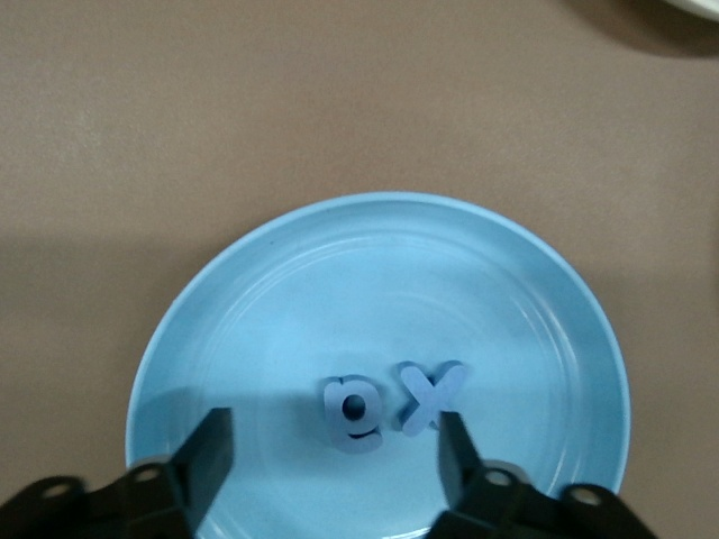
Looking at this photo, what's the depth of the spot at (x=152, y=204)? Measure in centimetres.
Approximately 17.3 centimetres.
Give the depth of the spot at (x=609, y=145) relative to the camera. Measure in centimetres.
Approximately 18.8 centimetres.
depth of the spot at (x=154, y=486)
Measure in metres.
Approximately 0.105 metres.
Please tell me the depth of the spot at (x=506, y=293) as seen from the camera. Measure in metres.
Approximately 0.183 metres.
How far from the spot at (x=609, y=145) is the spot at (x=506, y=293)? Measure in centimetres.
Approximately 8.0 centimetres.
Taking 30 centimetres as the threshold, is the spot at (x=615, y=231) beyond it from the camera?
No.
